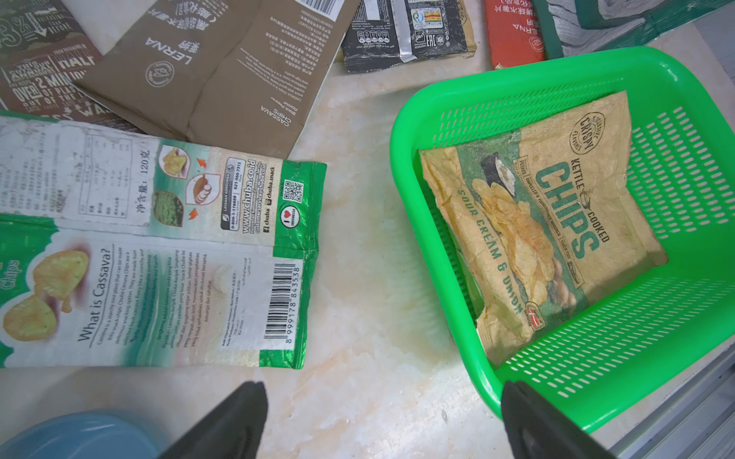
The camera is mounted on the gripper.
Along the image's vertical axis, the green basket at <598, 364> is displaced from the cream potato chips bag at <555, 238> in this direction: down.
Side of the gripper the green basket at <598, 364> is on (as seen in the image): right
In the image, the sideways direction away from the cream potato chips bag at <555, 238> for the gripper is left.
